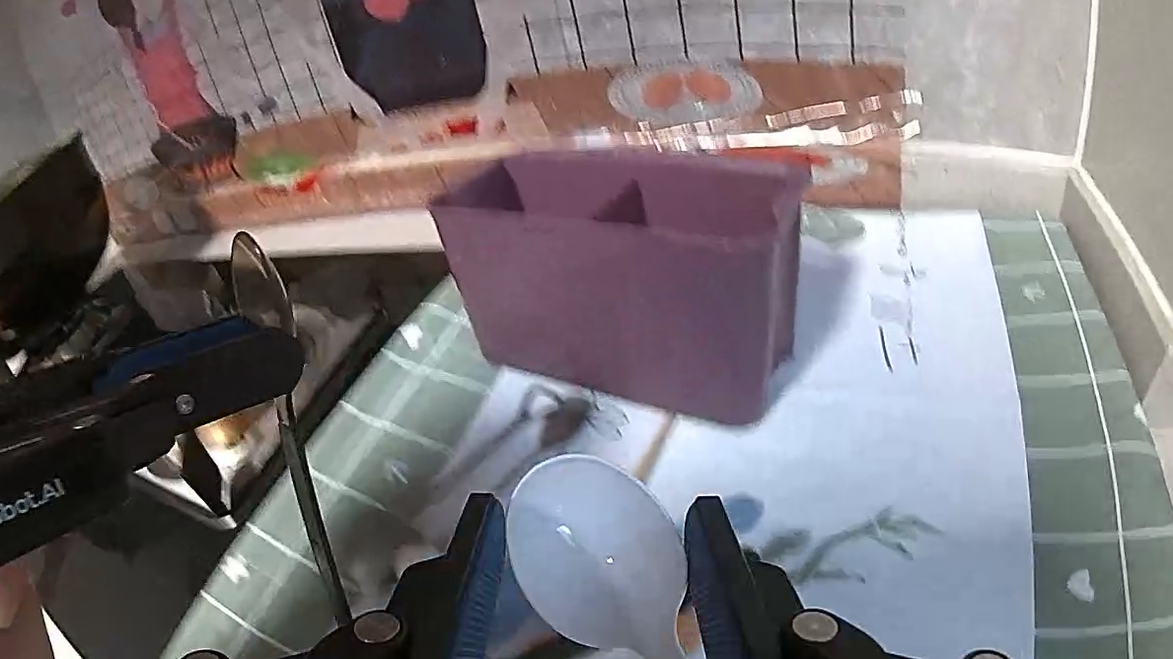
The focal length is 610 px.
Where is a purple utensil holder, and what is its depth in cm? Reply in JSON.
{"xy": [626, 274], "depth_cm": 27.2}
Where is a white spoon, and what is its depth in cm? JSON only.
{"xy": [594, 546], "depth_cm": 14.3}
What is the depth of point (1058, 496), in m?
0.219
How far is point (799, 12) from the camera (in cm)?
35.4
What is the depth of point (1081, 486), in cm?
21.6
